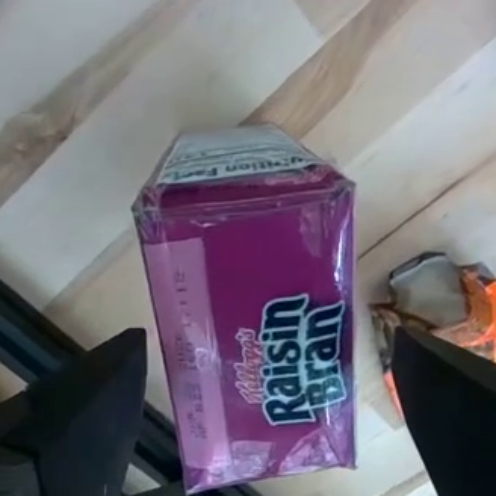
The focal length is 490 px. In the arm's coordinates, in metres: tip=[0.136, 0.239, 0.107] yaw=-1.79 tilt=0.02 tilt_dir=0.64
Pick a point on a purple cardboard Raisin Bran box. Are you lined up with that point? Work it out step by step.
Purple cardboard Raisin Bran box: at (253, 312)
Spot straight below the gripper: (282, 353)
Offset right in the image ≈ -0.006 m
Offset up in the image ≈ 0.015 m
Image right, in the arm's axes = (cos(yaw), sin(yaw)) = (cos(-1.79), sin(-1.79)) = (-0.217, -0.976)
Image up, in the arm's axes = (-sin(yaw), cos(yaw)) = (0.976, -0.217)
Move = offset right × image right + offset up × image up = -0.006 × (-0.217, -0.976) + 0.015 × (0.976, -0.217) = (0.016, 0.003) m
Target = tip + move = (0.136, 0.239) + (0.016, 0.003) = (0.152, 0.242) m
Distance to move = √(0.016² + 0.003²) = 0.016 m
Lined up (within 0.02 m)? 0.016 < 0.02, so yes
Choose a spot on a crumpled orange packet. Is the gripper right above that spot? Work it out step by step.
Crumpled orange packet: at (461, 325)
Spot straight below the gripper: (282, 353)
Offset right in the image ≈ 0.082 m
Offset up in the image ≈ -0.036 m (measured parallel to the ground, though from here the point appears above the landing spot)
Image right, in the arm's axes = (cos(yaw), sin(yaw)) = (cos(-1.79), sin(-1.79)) = (-0.217, -0.976)
Image up, in the arm's axes = (-sin(yaw), cos(yaw)) = (0.976, -0.217)
Move = offset right × image right + offset up × image up = 0.082 × (-0.217, -0.976) + (-0.036) × (0.976, -0.217) = (-0.053, -0.072) m
Target = tip + move = (0.136, 0.239) + (-0.053, -0.072) = (0.083, 0.167) m
Distance to move = √((-0.053)² + (-0.072)²) = 0.089 m
Lined up (within 0.02 m)? 0.089 ≥ 0.02, so no
